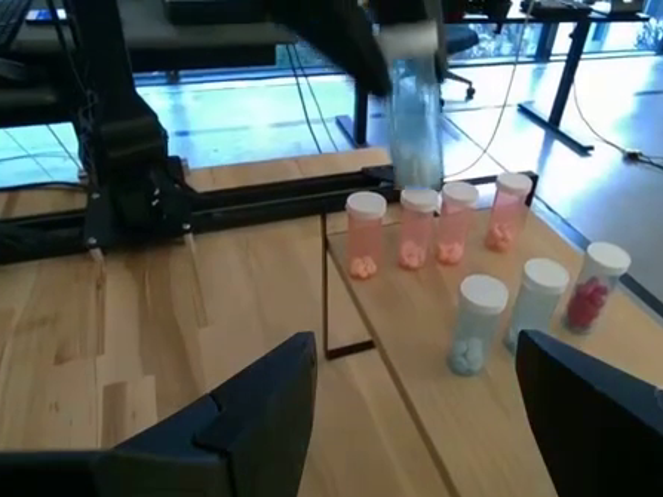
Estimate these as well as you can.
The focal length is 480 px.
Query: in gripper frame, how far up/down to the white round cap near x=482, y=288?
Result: The gripper should go 50mm down.
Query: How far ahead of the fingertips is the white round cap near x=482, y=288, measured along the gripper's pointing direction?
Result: The white round cap near x=482, y=288 is 152mm ahead.
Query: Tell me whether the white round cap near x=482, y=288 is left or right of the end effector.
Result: Right!
